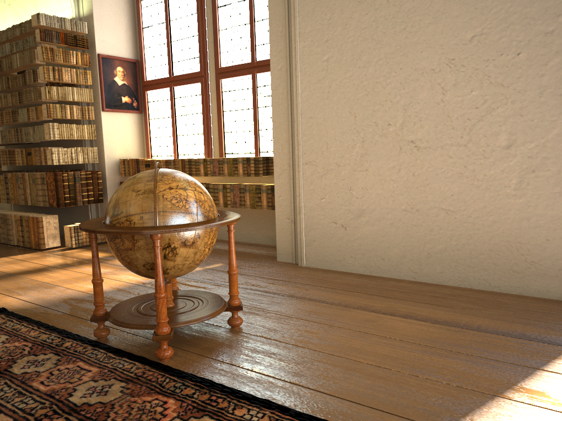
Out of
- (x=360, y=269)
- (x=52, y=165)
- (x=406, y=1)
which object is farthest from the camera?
(x=52, y=165)

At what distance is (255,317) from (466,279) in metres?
2.32

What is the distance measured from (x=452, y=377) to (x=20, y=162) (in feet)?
27.3

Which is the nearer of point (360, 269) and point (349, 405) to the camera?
point (349, 405)

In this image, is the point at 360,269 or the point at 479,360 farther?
the point at 360,269

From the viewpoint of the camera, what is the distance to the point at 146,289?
5.51 metres

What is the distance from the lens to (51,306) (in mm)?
4991

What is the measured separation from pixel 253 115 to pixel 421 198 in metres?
3.49

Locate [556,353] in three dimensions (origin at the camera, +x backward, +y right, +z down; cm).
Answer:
(-346, 196, 102)

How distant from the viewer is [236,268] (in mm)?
4134

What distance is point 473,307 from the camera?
452 centimetres

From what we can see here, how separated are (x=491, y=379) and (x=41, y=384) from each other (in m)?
2.93

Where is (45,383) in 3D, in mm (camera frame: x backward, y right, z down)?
(-3194, -1551, 1143)

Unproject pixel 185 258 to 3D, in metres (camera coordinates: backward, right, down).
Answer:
(-3.73, -0.73, 0.37)

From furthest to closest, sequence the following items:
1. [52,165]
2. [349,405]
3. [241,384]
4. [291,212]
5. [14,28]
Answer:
1. [52,165]
2. [14,28]
3. [291,212]
4. [241,384]
5. [349,405]

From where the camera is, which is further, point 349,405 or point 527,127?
point 527,127

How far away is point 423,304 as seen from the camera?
4.66 metres

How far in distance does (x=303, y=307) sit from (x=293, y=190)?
2.16 metres

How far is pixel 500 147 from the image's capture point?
15.8ft

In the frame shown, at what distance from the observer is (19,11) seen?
9.72 meters

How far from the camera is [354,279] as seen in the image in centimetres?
566

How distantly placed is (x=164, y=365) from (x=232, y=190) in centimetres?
429

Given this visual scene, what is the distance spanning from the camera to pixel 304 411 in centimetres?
279
